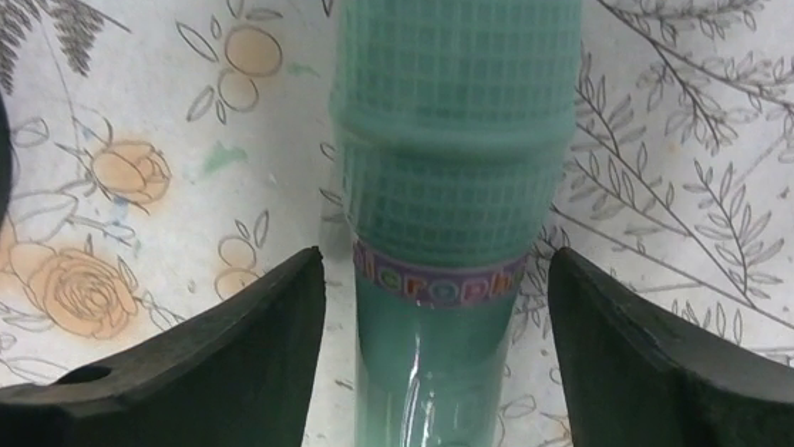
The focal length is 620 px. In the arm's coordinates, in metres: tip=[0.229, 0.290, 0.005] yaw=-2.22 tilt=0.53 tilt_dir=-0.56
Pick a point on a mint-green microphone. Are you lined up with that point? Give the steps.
Mint-green microphone: pixel (460, 17)
Where the gripper would land: (435, 260)
Error right in the image ≈ 0.006 m
Error up in the image ≈ 0.058 m
Image right, in the arm's axes = (cos(yaw), sin(yaw)) = (cos(-2.22), sin(-2.22)) = (-0.605, -0.797)
Image up, in the arm's axes = (-sin(yaw), cos(yaw)) = (0.797, -0.605)
Move = error right × image right + error up × image up = 0.006 × (-0.605, -0.797) + 0.058 × (0.797, -0.605) = (0.043, -0.040) m
Target = tip + move = (0.229, 0.290) + (0.043, -0.040) = (0.272, 0.250) m
Distance to move = √(0.043² + (-0.040)²) = 0.059 m
Lined up (within 0.02 m)? 0.059 ≥ 0.02, so no
